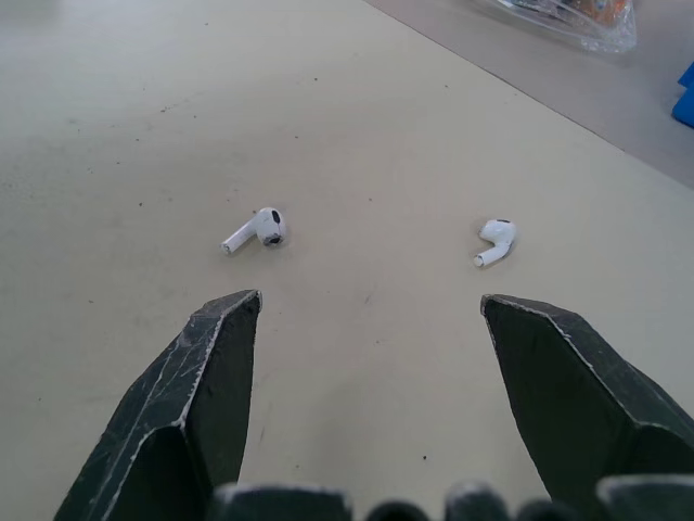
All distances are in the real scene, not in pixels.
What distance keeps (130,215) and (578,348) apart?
19.3 cm

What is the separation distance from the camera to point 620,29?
13.72 inches

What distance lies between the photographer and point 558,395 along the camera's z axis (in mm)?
73

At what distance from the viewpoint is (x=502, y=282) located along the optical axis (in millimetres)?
201

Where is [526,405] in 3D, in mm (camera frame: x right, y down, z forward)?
(36, 29, 84)

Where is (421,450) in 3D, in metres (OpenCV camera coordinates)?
(0.021, 0.056, 0.125)

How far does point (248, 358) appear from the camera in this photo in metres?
0.093

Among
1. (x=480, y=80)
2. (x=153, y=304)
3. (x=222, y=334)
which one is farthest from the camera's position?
(x=480, y=80)

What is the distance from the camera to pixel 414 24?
1.123ft

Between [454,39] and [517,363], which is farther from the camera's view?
[454,39]

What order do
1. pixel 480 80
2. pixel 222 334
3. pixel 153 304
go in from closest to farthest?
pixel 222 334, pixel 153 304, pixel 480 80

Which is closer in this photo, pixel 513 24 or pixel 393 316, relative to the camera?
pixel 393 316

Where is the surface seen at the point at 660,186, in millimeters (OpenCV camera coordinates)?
(195, -47, 261)

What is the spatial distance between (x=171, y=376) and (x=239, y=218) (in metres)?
0.147

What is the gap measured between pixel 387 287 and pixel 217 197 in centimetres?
9.4

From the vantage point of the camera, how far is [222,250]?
19.2 cm

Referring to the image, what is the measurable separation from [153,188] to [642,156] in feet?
0.983

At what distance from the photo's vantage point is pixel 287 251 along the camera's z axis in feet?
0.648

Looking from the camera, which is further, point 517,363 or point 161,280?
point 161,280

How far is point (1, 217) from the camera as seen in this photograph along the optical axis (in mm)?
187

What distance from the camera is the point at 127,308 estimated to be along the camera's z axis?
16.9cm
